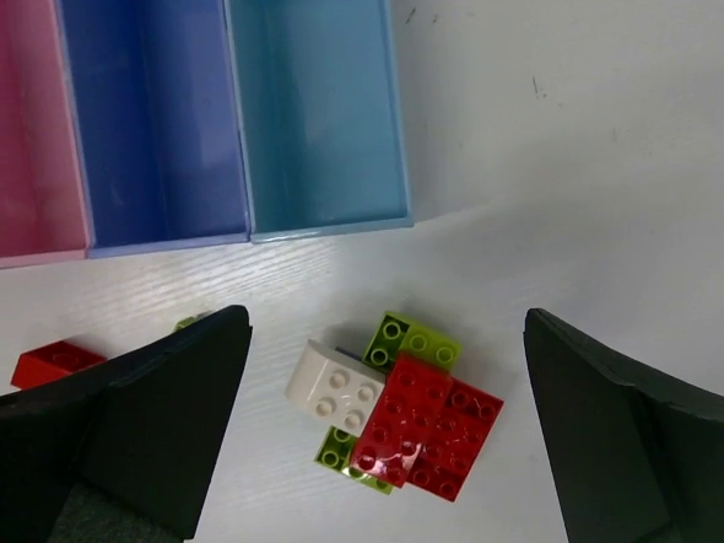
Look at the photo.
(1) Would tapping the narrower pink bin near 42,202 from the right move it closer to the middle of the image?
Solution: no
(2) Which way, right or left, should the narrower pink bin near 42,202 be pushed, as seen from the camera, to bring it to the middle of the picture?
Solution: right
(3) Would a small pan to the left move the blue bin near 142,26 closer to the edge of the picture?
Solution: no
